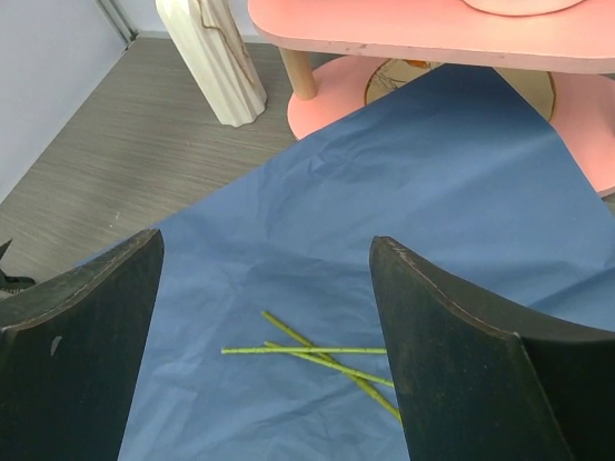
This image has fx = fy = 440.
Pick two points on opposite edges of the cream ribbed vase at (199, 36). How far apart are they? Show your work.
Physical size ~ 7.6 cm
Opposite edges: (177, 48), (233, 20)
Apparent size = sqrt((233 - 177)**2 + (48 - 20)**2) = 63 px
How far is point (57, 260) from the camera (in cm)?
59.6
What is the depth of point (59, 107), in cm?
82.1
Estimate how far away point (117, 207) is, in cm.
61.8
